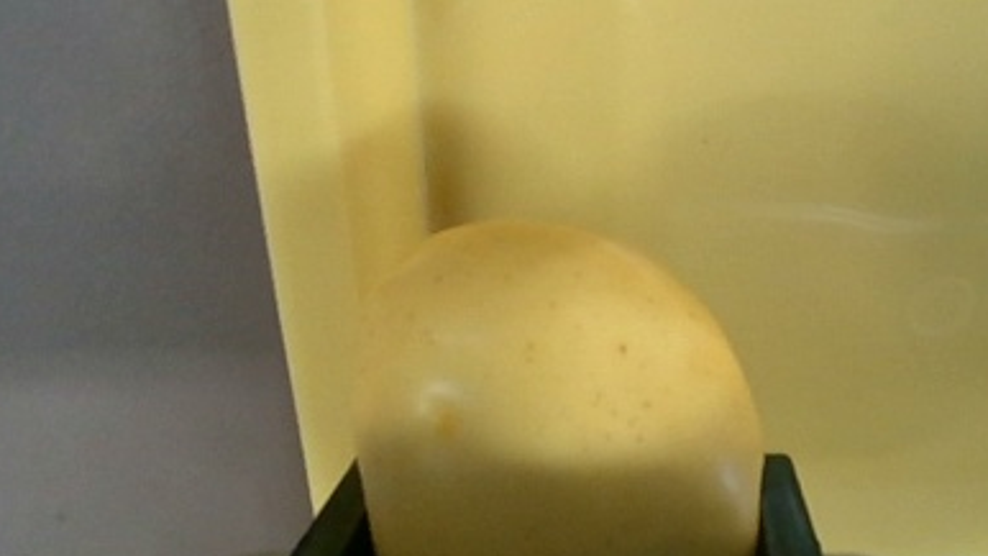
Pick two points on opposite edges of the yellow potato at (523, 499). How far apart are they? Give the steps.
True size ≈ 5.0 cm
Endpoints: (369, 499), (756, 499)
Apparent size = 756 - 369 = 387 px
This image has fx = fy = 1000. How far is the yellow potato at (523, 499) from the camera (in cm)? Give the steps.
Depth = focal length * true size / apparent size = 1000 * 5.0 / 387 = 12.9 cm
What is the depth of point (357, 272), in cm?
19.7
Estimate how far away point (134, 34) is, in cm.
18.6
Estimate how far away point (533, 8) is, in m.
0.188
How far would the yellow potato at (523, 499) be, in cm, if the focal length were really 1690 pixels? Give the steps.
Depth = focal length * true size / apparent size = 1690 * 5.0 / 387 = 21.8 cm
